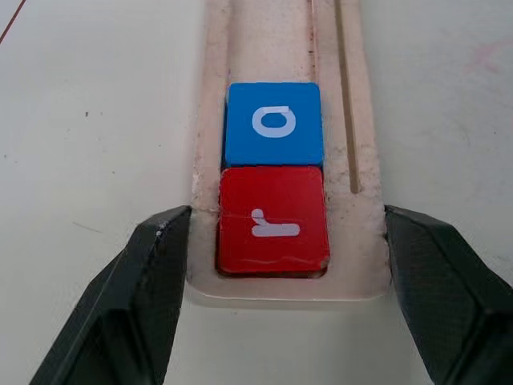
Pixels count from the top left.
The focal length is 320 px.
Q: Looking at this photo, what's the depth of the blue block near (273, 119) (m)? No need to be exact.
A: 0.10 m, roughly.
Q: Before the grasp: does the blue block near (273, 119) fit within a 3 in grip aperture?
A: yes
